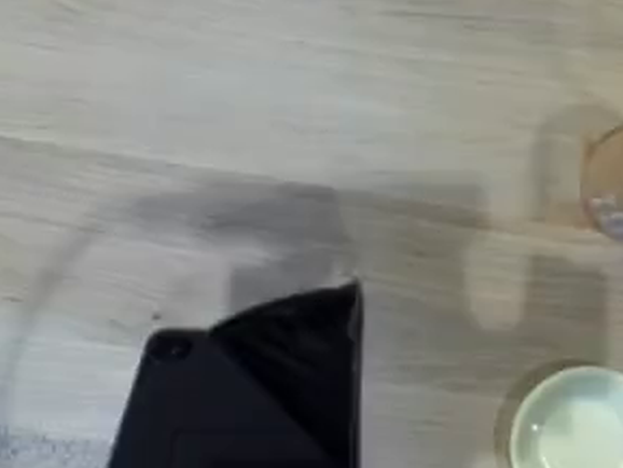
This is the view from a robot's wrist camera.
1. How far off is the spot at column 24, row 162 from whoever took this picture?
39.0 centimeters
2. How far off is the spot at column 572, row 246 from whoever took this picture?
39.1 centimeters
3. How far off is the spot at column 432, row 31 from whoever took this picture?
39.5 centimeters
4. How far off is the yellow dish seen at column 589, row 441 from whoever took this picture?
38.2 centimeters
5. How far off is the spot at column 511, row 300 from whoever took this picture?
39.0 centimeters
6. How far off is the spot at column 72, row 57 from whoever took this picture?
39.2 centimeters
